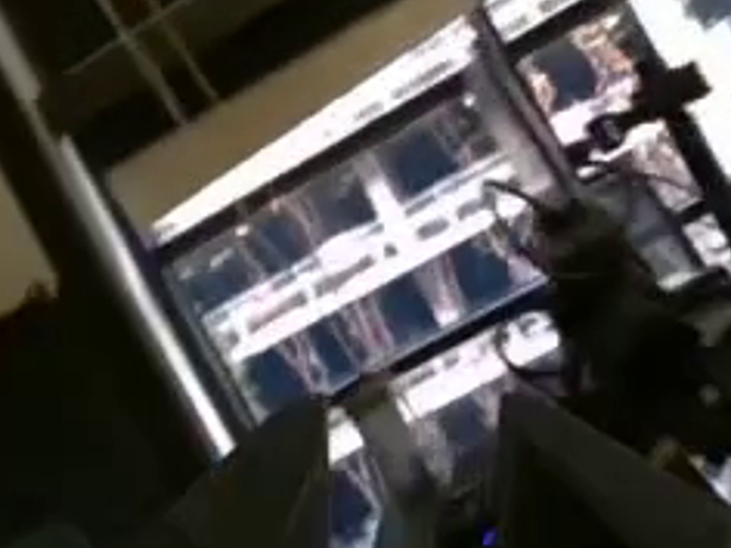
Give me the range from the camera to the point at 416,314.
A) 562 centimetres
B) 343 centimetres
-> B
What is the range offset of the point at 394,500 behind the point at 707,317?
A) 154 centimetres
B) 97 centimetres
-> B
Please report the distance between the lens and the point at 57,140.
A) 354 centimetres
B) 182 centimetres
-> A
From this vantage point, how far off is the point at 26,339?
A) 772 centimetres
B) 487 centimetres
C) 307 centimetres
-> C
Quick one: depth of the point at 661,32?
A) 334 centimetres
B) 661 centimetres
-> A
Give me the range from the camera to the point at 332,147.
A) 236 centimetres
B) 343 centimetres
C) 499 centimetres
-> B
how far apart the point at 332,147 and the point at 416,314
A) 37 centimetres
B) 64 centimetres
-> B
